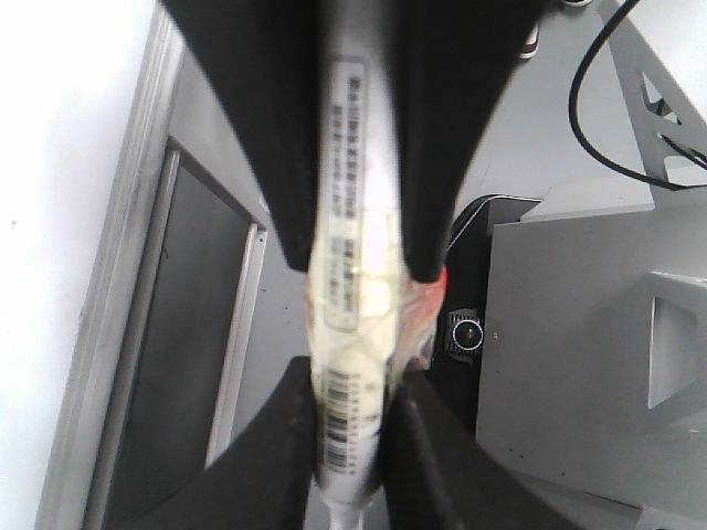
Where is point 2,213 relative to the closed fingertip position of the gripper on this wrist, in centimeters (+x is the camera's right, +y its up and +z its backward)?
(-14.0, 4.5, -10.3)

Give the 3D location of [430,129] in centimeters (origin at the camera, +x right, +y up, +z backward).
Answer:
(1.0, 1.5, -7.1)

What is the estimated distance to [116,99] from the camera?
0.259 meters

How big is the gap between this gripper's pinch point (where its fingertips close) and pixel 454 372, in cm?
83.8

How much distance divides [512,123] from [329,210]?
3.793 ft

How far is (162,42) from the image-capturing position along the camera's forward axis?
0.275 meters

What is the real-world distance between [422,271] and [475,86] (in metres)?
0.035

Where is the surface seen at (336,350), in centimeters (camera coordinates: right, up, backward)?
(-0.3, -1.8, -9.3)

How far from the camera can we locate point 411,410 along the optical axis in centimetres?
9.0

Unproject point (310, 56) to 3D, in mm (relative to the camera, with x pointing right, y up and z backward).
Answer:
(-6, 26, -77)

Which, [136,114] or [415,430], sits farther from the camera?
[136,114]

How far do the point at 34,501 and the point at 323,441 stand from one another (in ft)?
0.650

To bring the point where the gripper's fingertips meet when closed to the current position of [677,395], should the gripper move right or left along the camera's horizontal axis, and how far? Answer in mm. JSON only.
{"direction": "right", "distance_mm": 235}

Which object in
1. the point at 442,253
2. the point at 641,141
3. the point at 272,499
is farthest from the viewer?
the point at 641,141

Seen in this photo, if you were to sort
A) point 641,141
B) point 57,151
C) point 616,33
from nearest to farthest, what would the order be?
point 57,151 < point 616,33 < point 641,141

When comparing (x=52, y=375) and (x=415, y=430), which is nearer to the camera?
(x=415, y=430)

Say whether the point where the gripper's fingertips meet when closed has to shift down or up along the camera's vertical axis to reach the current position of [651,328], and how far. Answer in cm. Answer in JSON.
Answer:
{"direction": "down", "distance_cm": 4.8}

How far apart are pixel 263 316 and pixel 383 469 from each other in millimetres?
954

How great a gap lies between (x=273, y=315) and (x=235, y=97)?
0.991 meters

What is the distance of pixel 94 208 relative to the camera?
25.2 cm

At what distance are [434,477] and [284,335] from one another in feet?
3.247

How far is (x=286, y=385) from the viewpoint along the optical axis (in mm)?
96

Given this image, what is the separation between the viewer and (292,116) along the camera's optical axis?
75 mm

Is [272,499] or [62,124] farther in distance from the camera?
[62,124]

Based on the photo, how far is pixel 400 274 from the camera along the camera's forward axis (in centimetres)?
9.0

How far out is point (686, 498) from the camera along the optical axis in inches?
18.17

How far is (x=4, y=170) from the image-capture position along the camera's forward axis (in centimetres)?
22.0
